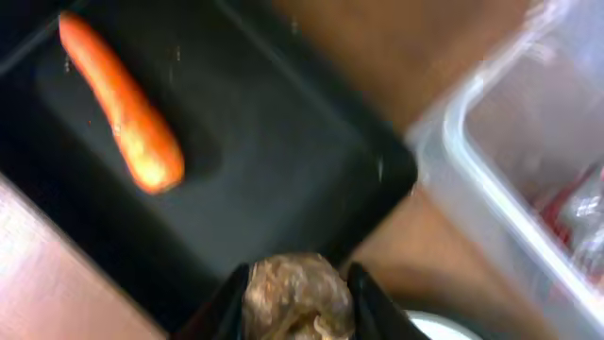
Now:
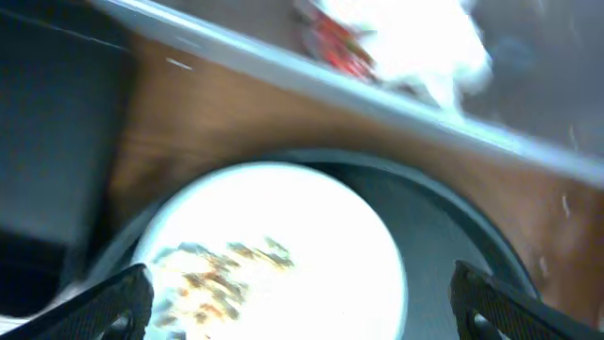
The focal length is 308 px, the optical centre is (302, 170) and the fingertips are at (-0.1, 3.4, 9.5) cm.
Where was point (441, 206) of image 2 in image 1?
out of view
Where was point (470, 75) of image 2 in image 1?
out of view
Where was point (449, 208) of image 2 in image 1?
out of view
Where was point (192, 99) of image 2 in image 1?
[405, 228]
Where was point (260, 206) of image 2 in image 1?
out of view
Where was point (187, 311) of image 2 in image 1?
out of view
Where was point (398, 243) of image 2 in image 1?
out of view
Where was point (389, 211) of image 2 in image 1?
out of view
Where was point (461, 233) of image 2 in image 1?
out of view
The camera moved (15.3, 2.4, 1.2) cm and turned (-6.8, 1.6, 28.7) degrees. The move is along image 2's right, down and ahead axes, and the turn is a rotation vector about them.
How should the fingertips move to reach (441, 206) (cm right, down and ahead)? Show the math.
Same point in image 1: out of view, so can't triangulate
Depth by eye ≈ 22.9 cm
Right of the camera = (x - centre x) · depth / focal length = (441 - 302) · 22.9 / 308 = 10.3 cm
Down from the camera = (y - centre y) · depth / focal length = (206 - 170) · 22.9 / 308 = 2.7 cm
Offset = (right, down, depth) - fingertips = (10.3, 2.7, 22.9) - (-0.1, 3.4, 9.5) = (10.4, -0.7, 13.4) cm
Would closing now pinch that exact spot? no
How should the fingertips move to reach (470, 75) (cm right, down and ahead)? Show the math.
Same point in image 1: out of view, so can't triangulate
Depth by eye ≈ 23.1 cm
Right of the camera ≈ 12.7 cm
Down from the camera ≈ -7.3 cm
Offset = (right, down, depth) - fingertips = (12.7, -7.3, 23.1) - (-0.1, 3.4, 9.5) = (12.8, -10.7, 13.6) cm
Would closing now pinch that exact spot? no
